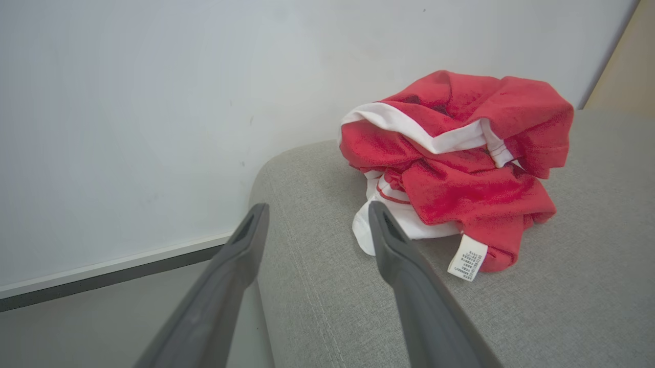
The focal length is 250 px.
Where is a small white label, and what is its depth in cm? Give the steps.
Pixel: (466, 258)
Endpoints: (459, 277), (476, 241)
Size in the image = √((476 − 459)² + (277 − 241)²) = 40 px
True size ≈ 2.7 cm
Distance = focal length × true size ÷ size in the image = 250 × 2.7 ÷ 40 = 16.9 cm
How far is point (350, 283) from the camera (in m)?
0.20
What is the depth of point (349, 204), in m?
0.27
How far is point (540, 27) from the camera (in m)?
0.58
